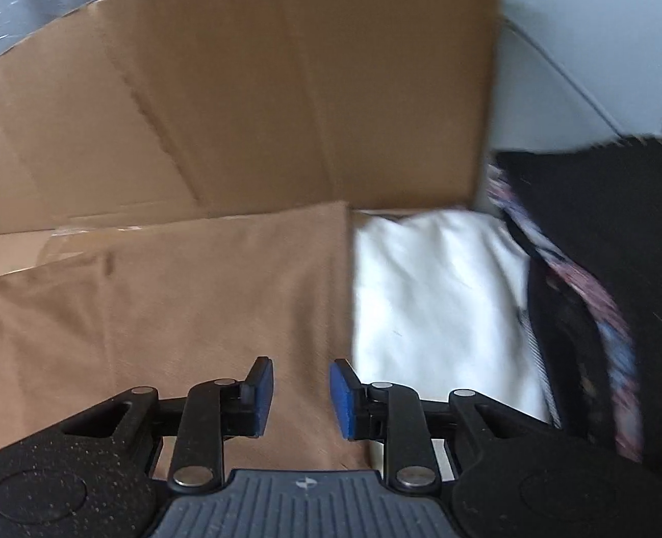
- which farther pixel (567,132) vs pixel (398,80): pixel (567,132)
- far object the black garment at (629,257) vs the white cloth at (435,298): white cloth
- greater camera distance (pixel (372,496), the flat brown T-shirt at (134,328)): flat brown T-shirt at (134,328)
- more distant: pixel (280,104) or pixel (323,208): pixel (323,208)
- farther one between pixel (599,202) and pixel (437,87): pixel (437,87)
